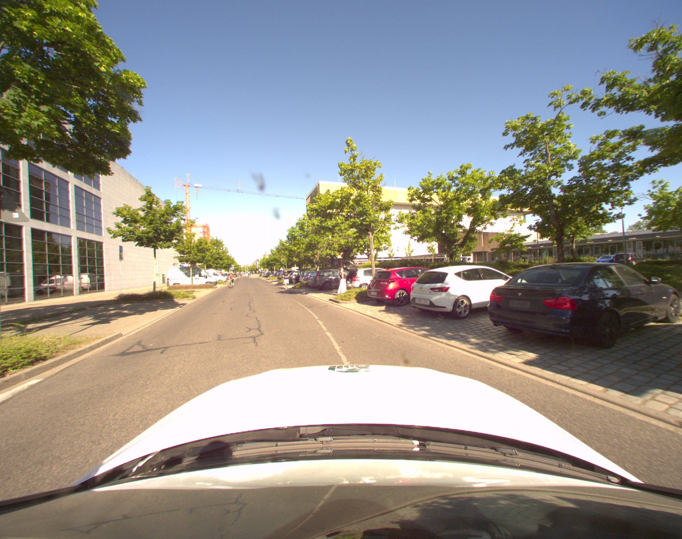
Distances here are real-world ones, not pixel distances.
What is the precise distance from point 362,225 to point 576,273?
8.81m

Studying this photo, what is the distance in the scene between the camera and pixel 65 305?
15168 millimetres

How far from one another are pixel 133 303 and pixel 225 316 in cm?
990

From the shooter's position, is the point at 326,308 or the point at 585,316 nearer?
the point at 585,316

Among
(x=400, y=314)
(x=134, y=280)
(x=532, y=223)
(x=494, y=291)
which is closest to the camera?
(x=494, y=291)

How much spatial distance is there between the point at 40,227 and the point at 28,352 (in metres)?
23.4

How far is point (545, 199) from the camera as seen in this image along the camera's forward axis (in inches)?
551

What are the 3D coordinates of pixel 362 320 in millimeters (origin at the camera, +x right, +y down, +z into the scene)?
(540, 1612, 7995)

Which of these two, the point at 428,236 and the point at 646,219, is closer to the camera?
the point at 428,236

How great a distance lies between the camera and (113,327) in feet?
27.7

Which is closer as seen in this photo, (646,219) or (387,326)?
(387,326)

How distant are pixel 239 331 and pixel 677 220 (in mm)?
34366

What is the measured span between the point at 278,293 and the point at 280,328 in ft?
39.7

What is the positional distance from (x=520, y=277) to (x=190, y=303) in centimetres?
1616

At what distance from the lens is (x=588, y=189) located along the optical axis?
11.0 metres

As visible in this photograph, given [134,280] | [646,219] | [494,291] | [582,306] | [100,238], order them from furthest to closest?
[134,280]
[100,238]
[646,219]
[494,291]
[582,306]

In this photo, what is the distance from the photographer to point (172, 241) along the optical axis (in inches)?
668

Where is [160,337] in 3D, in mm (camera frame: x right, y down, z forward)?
(-4839, 1795, 6677)

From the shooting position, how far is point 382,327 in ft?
23.0

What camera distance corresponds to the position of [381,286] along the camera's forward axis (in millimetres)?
9974

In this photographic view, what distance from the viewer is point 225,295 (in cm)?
1899

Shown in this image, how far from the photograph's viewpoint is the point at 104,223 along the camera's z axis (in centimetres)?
2793

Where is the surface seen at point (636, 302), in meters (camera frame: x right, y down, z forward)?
(5.42, 0.64, 4.75)
